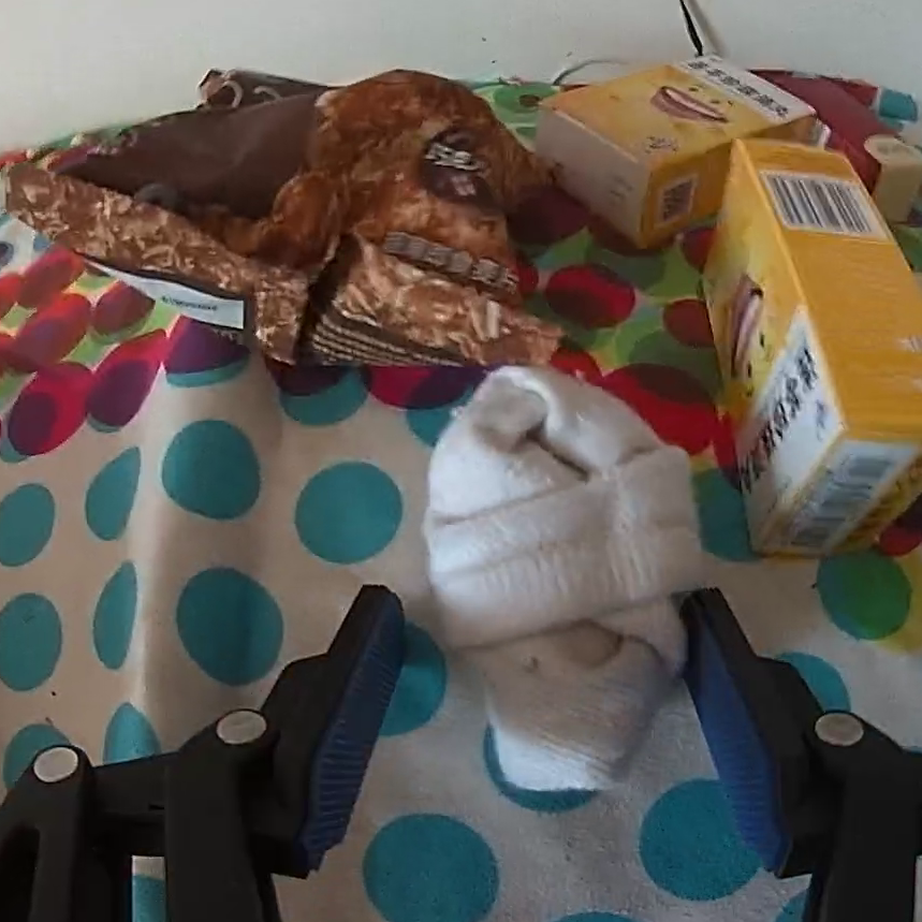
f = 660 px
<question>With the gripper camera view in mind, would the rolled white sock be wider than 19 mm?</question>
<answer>Yep</answer>
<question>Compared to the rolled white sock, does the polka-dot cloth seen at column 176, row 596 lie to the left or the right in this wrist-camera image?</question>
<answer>left</answer>
